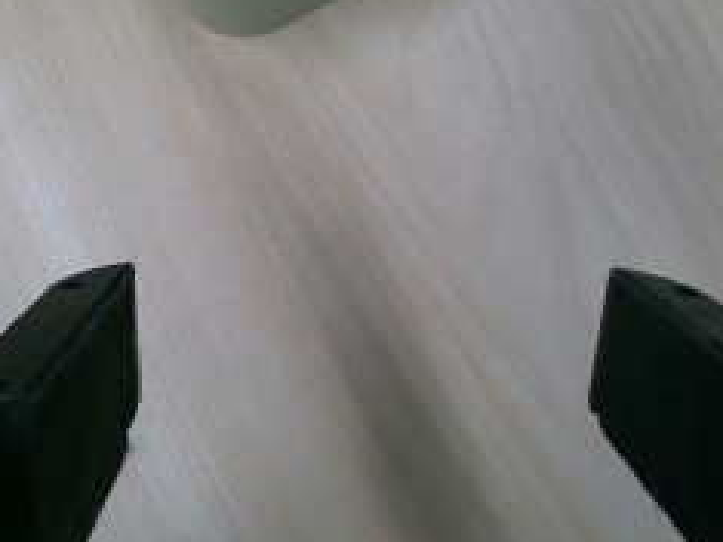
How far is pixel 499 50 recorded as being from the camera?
0.552 feet

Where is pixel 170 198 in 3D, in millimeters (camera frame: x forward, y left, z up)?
(164, 48, 18)

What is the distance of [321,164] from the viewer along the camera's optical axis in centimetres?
16.5

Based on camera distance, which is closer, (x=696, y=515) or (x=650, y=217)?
(x=696, y=515)

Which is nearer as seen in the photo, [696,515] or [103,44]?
[696,515]

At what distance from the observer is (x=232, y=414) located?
16.1 centimetres

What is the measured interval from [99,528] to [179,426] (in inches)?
1.24

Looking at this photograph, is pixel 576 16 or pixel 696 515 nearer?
pixel 696 515

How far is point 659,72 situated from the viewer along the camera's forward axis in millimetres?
169

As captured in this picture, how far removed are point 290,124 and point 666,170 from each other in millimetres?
92

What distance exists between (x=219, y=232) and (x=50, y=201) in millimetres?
44

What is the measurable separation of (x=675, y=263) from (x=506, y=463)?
0.206ft

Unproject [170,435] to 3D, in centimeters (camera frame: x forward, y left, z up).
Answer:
(16.0, 4.7, -4.0)

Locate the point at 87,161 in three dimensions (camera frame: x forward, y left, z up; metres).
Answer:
(0.163, 0.070, 0.028)

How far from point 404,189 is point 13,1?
11.3cm

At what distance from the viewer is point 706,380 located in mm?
78

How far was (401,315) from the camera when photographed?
6.46 inches

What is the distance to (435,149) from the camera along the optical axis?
16.6 cm

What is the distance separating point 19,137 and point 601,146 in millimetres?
146

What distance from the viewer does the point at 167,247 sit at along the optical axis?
16.3 cm

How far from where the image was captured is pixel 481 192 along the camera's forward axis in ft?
0.546
